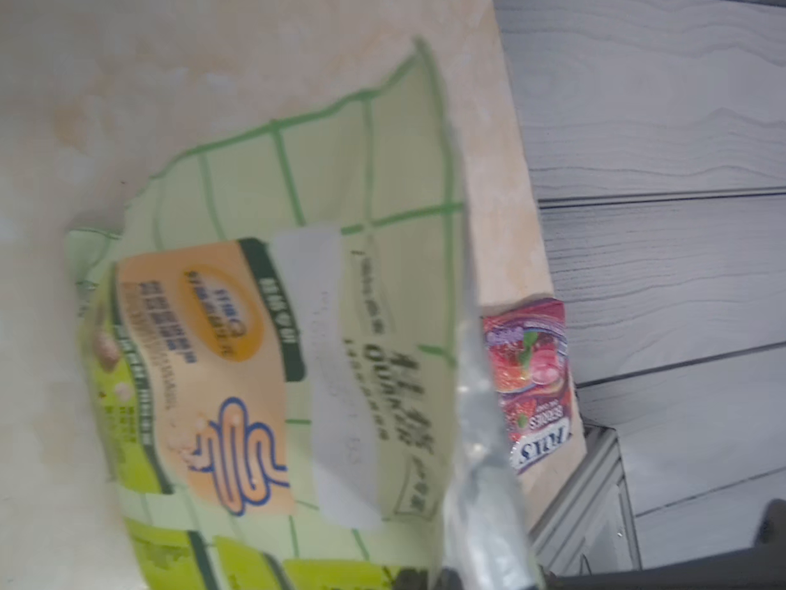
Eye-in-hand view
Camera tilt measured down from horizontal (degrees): 51
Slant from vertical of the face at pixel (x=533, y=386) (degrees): 81
